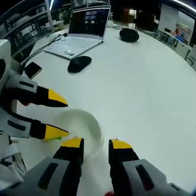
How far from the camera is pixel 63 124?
0.192m

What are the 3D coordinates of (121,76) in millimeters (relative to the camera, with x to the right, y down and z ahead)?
(79, -74, 278)

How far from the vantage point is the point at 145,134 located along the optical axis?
0.571 feet

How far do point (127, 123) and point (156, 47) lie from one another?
0.616m

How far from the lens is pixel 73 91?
251 millimetres

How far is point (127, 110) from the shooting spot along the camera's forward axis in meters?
0.212

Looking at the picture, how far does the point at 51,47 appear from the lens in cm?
44.4

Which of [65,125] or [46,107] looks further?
[46,107]

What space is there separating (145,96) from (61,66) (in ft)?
1.110

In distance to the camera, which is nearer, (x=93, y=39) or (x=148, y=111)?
(x=148, y=111)

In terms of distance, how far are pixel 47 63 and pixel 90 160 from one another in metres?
0.446

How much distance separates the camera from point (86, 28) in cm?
41.8

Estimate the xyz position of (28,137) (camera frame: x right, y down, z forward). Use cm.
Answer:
(-8.8, 5.0, 7.3)

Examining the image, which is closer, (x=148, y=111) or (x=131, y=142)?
(x=131, y=142)

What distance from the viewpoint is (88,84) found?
26.4 cm

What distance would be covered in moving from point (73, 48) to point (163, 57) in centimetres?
53.1

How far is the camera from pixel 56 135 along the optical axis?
106mm

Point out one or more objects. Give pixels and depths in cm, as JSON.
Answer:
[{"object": "phone", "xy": [33, 69], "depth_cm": 32.7}, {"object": "open laptop", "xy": [81, 30], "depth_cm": 44.4}, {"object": "black mouse", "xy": [79, 63], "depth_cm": 28.6}]
